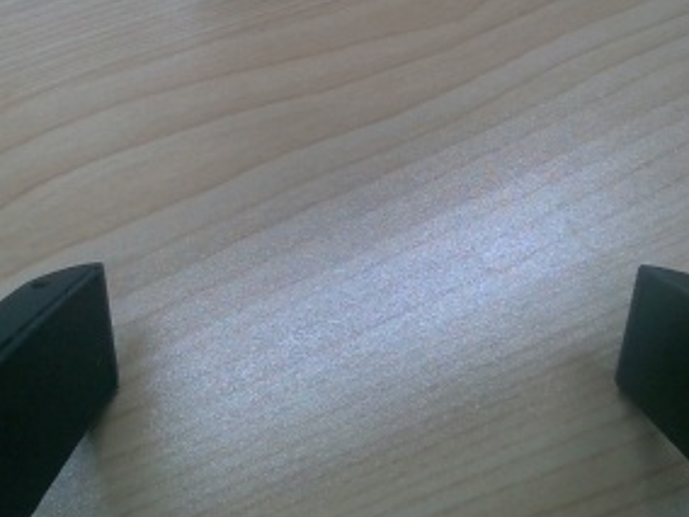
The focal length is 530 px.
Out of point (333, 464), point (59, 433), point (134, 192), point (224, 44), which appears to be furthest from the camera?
point (224, 44)

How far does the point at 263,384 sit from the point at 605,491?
6.3 cm

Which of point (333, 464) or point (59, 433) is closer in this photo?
point (59, 433)

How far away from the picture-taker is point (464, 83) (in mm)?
131

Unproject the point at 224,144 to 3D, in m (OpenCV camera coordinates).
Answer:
(-0.028, -0.027, 0.120)

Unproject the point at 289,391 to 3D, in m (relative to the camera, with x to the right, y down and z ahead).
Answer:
(-0.010, 0.025, 0.098)

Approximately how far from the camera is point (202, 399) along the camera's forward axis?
0.315 ft

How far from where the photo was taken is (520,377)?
0.332 feet

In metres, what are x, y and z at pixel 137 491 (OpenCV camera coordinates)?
(-0.036, 0.040, 0.089)

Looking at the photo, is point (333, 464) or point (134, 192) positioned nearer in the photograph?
point (333, 464)

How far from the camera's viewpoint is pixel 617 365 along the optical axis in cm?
10.3

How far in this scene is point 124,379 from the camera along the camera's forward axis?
0.097 meters

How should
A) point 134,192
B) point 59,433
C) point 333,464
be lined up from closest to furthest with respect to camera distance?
point 59,433 < point 333,464 < point 134,192

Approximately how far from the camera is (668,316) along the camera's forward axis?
7.9 cm

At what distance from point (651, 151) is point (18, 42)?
0.160m

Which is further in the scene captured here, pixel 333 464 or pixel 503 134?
pixel 503 134

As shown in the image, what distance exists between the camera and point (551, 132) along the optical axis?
4.97 inches

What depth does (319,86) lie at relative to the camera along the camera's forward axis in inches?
5.08

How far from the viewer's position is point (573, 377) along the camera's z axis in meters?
0.102

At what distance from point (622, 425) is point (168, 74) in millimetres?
126

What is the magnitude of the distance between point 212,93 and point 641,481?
0.394 feet
